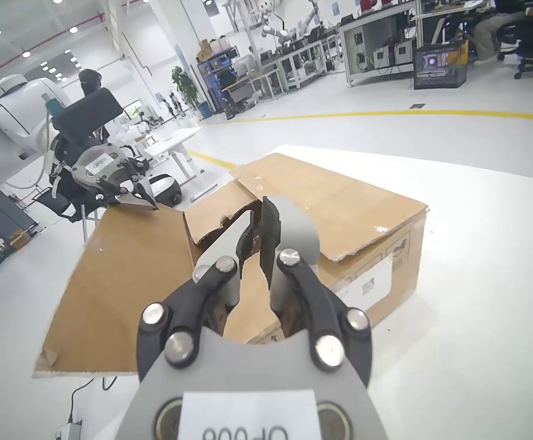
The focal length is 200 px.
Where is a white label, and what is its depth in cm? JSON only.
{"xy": [272, 414], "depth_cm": 4.8}
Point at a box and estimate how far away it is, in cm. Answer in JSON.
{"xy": [371, 237], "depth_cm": 17.7}
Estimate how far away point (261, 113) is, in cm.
417.5
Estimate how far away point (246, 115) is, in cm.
448.2
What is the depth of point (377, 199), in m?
0.212
